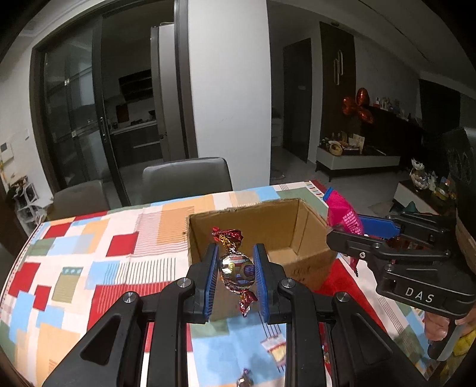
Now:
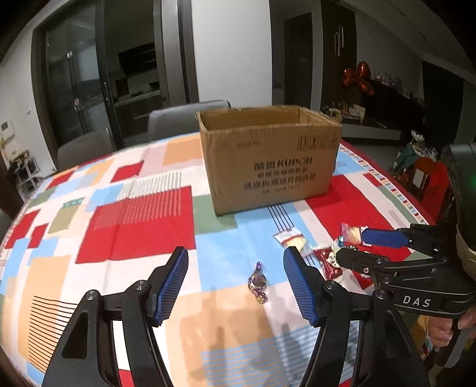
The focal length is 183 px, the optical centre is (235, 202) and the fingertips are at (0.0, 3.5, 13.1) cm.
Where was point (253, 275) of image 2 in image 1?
[240, 381]
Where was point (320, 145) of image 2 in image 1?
[314, 269]
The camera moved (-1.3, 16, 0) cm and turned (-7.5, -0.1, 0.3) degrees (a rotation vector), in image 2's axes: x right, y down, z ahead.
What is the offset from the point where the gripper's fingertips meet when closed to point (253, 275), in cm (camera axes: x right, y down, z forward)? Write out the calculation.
Match in image 1: (240, 381)
Lens distortion: too large to triangulate
Estimated depth ≈ 21.8 cm
Right of the camera ≈ 2.2 cm
Down from the camera ≈ 9.2 cm
From the fingertips = (right, down, depth) - fingertips = (2.2, 9.2, 21.8) - (0.0, 3.5, 13.1) = (2.2, 5.7, 8.7) cm
Between the fingers? no
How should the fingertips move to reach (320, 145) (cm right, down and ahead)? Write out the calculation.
Match in image 1: (314, 269)
Lens distortion: too large to triangulate
Estimated depth ≈ 26.5 cm
Right of the camera ≈ 13.7 cm
Down from the camera ≈ -9.3 cm
From the fingertips = (right, down, depth) - fingertips = (13.7, -9.3, 26.5) - (0.0, 3.5, 13.1) = (13.7, -12.8, 13.4) cm
Between the fingers? no
